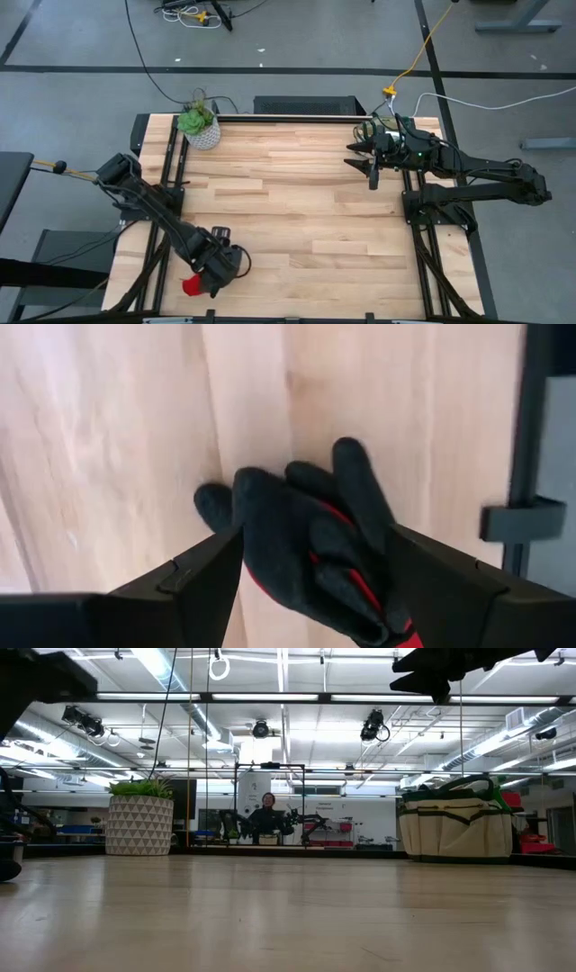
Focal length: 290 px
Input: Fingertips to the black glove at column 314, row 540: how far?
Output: 4.6 cm
